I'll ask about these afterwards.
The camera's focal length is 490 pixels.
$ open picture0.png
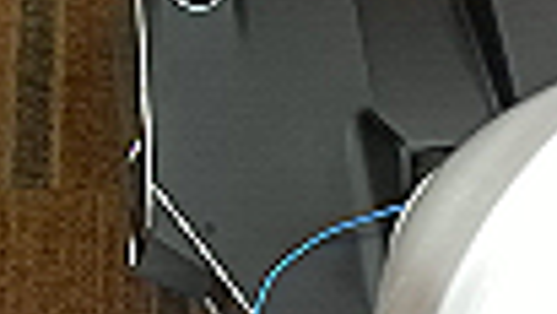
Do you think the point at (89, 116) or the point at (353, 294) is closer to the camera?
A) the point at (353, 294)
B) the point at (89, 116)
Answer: A) the point at (353, 294)
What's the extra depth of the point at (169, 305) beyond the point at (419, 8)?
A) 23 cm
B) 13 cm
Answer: B) 13 cm
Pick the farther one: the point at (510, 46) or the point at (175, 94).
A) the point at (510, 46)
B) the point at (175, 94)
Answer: A) the point at (510, 46)
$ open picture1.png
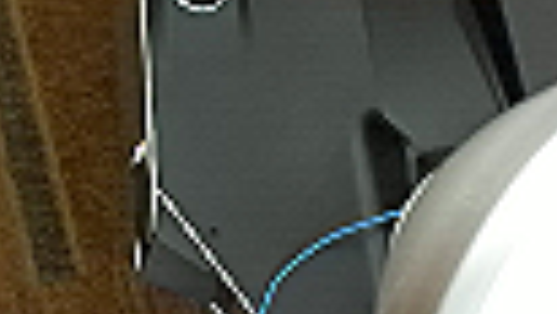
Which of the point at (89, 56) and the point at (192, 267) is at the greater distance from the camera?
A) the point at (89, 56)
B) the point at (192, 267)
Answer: A) the point at (89, 56)
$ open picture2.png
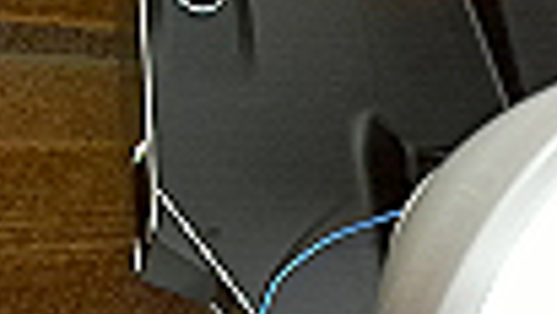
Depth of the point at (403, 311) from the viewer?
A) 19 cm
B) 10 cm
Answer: A) 19 cm
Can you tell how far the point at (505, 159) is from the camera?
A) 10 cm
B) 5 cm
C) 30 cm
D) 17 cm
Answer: D) 17 cm
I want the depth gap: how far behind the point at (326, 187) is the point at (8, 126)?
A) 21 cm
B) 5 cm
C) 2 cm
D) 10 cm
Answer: A) 21 cm
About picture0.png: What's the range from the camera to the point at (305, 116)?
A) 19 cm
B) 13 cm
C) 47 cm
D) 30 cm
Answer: C) 47 cm
